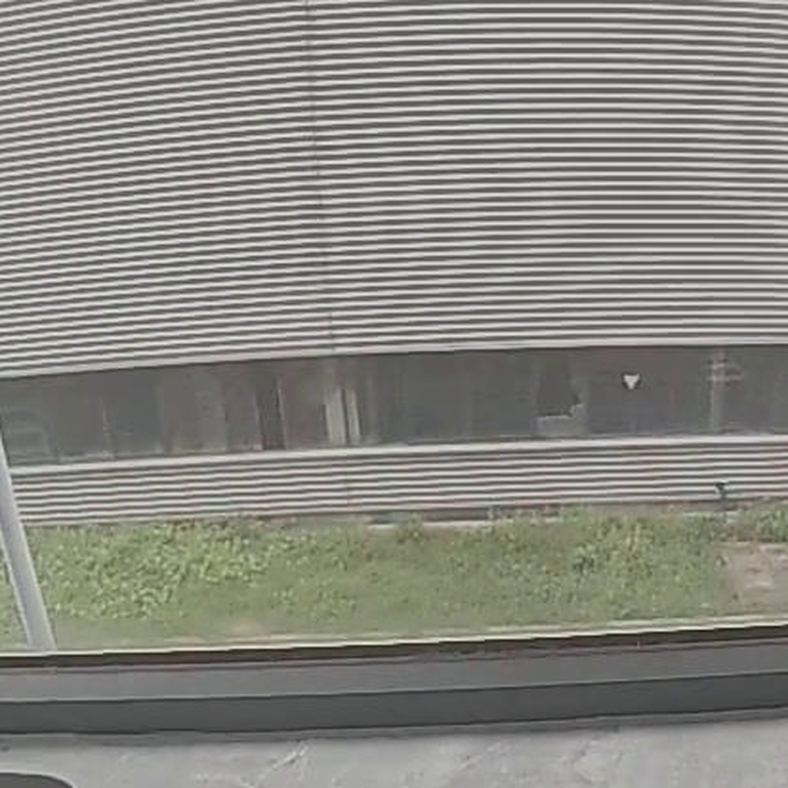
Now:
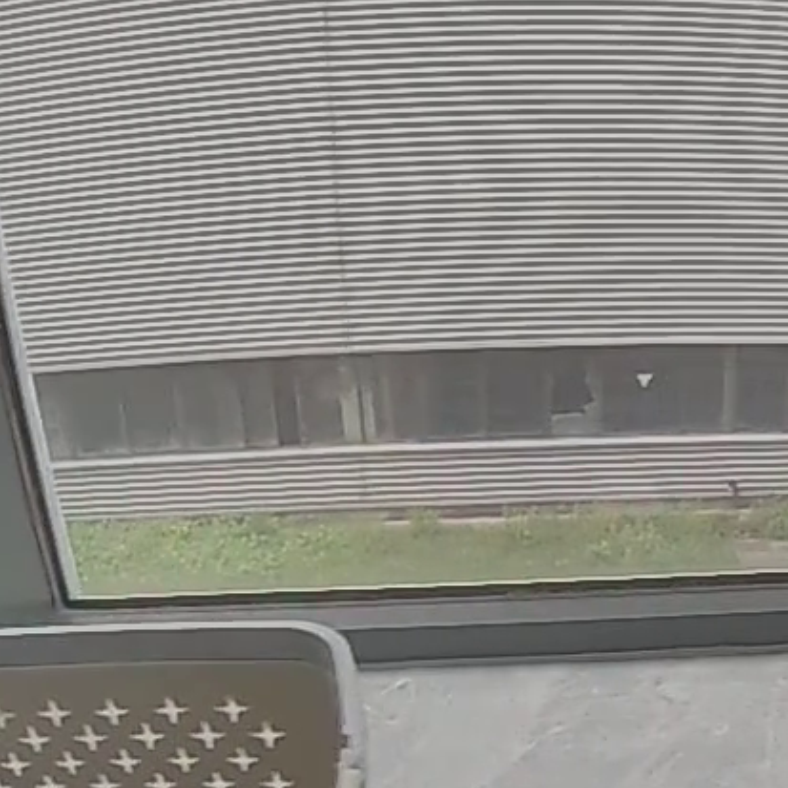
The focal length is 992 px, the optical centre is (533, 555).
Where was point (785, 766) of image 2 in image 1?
out of view
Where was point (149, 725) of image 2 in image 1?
out of view
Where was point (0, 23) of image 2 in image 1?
out of view
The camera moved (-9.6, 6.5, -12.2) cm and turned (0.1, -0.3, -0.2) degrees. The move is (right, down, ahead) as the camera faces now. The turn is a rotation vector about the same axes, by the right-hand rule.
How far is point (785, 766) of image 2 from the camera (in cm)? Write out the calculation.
In image 1: out of view, so can't triangulate
Depth by eye: about 100.2 cm
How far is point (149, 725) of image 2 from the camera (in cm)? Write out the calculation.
In image 1: out of view, so can't triangulate
Depth by eye: about 60.6 cm
